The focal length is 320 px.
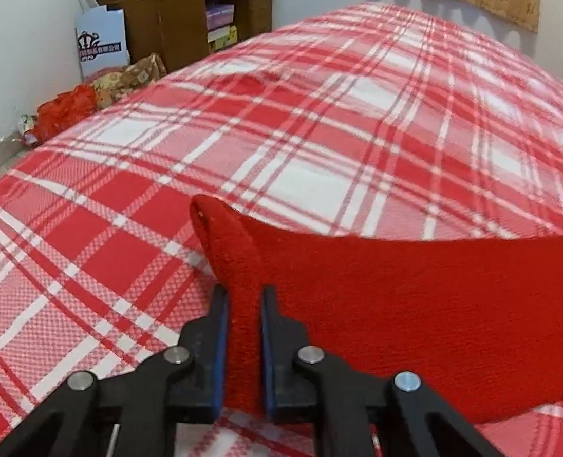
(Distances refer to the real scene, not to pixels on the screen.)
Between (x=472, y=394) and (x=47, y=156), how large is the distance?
0.31m

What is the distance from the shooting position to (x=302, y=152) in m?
0.20

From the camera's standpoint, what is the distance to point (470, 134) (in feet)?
0.83

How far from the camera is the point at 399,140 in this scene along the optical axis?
0.22m

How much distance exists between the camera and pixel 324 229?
159 millimetres

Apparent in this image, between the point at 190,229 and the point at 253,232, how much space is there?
0.110ft

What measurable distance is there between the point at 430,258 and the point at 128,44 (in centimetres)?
157.8

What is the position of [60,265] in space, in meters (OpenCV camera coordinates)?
(-0.111, 0.020, 0.130)

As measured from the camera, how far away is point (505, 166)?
23.0 centimetres

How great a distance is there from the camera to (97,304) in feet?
0.40

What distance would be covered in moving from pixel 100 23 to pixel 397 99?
4.889ft

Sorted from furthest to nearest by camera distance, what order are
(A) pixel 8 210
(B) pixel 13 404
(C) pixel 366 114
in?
1. (C) pixel 366 114
2. (A) pixel 8 210
3. (B) pixel 13 404

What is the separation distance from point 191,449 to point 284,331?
2.24 inches

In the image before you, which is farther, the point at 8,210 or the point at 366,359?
the point at 8,210

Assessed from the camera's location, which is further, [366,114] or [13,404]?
[366,114]

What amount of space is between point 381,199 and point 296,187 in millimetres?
51

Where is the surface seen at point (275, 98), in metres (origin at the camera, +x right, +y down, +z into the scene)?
(-0.003, -0.105, 0.241)

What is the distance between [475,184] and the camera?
8.02 inches

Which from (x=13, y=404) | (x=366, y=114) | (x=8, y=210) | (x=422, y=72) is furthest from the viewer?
(x=422, y=72)

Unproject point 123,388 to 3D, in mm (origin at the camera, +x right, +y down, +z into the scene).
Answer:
(-37, 40, 63)

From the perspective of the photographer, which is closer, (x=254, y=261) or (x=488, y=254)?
(x=254, y=261)

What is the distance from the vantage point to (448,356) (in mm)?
112

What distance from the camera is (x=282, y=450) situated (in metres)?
0.09
